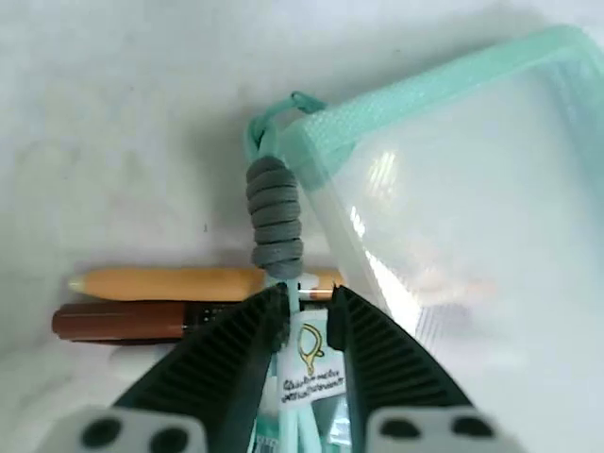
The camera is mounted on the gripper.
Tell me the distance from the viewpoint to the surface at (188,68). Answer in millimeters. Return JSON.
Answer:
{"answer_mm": 165}
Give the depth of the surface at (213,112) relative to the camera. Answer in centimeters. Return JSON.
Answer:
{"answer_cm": 16.7}
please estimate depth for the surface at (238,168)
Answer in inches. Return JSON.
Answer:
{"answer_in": 6.6}
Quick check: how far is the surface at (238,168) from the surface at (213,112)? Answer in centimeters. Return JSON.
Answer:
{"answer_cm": 2.3}
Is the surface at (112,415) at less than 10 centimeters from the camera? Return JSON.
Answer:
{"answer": true}
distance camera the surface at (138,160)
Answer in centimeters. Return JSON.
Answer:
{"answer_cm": 16.2}
